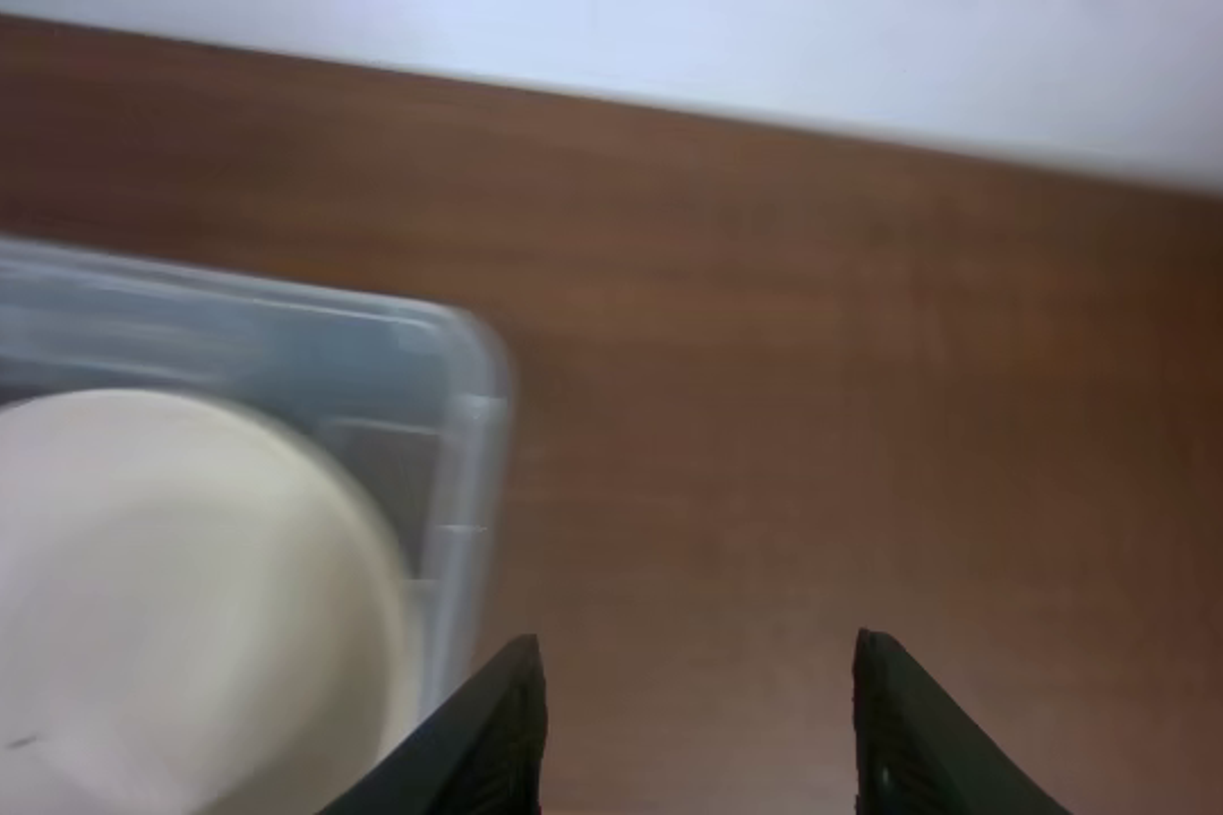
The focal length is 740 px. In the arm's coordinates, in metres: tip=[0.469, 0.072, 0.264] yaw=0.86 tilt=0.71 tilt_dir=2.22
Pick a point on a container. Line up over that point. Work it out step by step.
Container: pixel (374, 370)
Spot straight below the gripper: (584, 621)
Gap right in the picture ≈ -0.109 m
Gap up in the picture ≈ 0.120 m
Picture right, in the arm's axes = (cos(yaw), sin(yaw)) = (cos(0.86), sin(0.86)) = (0.652, 0.758)
Picture up, in the arm's axes = (-sin(yaw), cos(yaw)) = (-0.758, 0.652)
Move = gap right * picture right + gap up * picture up = -0.109 * (0.652, 0.758) + 0.120 * (-0.758, 0.652) = (-0.162, -0.004) m
Goal = tip + move = (0.469, 0.072) + (-0.162, -0.004) = (0.307, 0.068) m
Distance to move = sqrt((-0.162)^2 + (-0.004)^2) = 0.162 m
Lined up before the move (within 0.02 m)? 0.162 >= 0.02, so no
